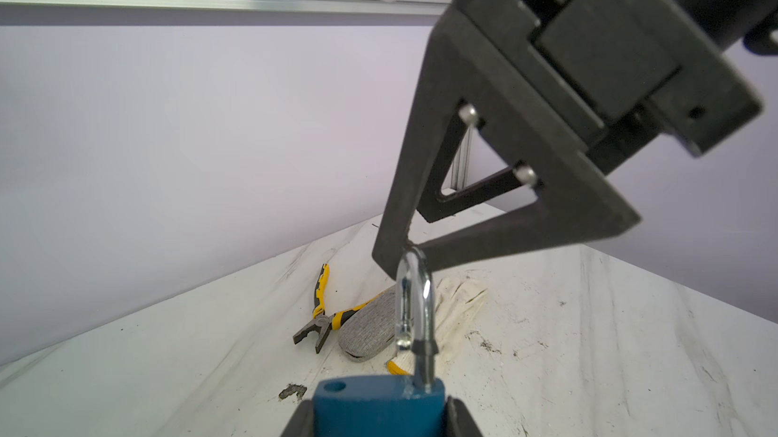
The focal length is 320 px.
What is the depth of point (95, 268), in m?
0.465
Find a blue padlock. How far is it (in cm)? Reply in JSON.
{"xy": [380, 415], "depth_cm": 8.5}
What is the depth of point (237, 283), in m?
0.544
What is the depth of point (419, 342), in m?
0.090
